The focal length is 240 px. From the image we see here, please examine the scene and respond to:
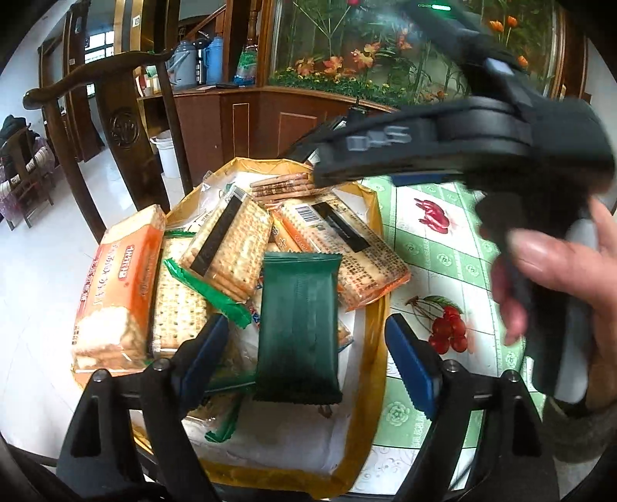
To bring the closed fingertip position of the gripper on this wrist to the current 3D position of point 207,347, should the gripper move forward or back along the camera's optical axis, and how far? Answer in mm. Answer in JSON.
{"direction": "back", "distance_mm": 44}

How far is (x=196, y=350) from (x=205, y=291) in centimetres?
4.2

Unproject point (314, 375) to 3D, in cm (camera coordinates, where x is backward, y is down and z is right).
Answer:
(-11.5, 6.5, 0.4)

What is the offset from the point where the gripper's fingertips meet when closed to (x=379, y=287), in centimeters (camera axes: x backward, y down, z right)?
(-1.3, -1.5, 4.6)

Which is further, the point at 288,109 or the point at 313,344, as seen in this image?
the point at 288,109

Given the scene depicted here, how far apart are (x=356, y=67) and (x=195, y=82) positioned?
1019 mm

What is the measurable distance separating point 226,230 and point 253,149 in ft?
4.815

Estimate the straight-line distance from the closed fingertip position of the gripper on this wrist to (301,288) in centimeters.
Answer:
1.8

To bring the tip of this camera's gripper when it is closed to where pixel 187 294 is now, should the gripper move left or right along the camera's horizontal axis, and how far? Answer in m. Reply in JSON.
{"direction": "left", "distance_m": 0.069}

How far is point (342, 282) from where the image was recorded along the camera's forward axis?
0.143 metres

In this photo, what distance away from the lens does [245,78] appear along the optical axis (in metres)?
1.112

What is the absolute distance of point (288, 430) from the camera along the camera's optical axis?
12.6 centimetres

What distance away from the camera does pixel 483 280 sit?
0.812ft

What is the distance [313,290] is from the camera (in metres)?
0.136

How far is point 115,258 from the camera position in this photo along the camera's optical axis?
109mm

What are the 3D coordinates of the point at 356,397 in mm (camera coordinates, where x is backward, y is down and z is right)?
(-144, 101, 36)

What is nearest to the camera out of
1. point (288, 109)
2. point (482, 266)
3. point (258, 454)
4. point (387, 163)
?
point (387, 163)

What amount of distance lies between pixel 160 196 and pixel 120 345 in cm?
57.2

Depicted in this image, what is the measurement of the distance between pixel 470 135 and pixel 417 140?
1.9cm

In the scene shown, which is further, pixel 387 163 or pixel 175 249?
pixel 175 249

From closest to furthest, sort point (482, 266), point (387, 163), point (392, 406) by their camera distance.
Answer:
1. point (387, 163)
2. point (392, 406)
3. point (482, 266)

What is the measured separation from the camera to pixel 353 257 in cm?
15.6

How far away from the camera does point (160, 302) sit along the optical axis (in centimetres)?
11.7

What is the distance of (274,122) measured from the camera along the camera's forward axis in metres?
1.271

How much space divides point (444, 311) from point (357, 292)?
5.46 inches

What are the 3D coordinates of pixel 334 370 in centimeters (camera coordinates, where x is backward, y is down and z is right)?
(-11.5, 6.1, 1.5)

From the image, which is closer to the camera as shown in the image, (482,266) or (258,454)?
(258,454)
